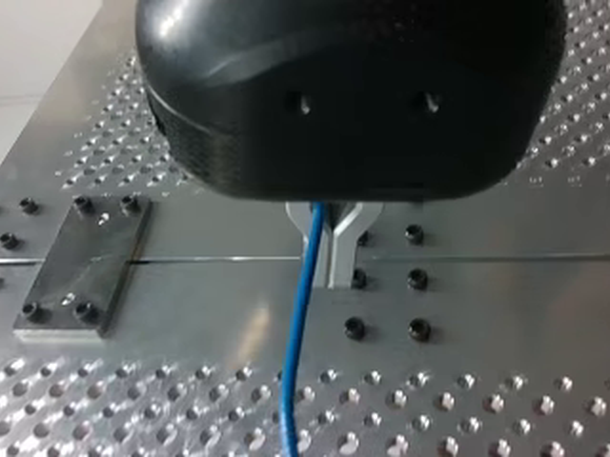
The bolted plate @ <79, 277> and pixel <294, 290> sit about 12.2 cm from each other.
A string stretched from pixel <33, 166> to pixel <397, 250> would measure 26.1 cm.
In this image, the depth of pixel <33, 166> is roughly 40.1 cm.
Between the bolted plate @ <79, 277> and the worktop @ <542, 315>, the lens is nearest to the worktop.
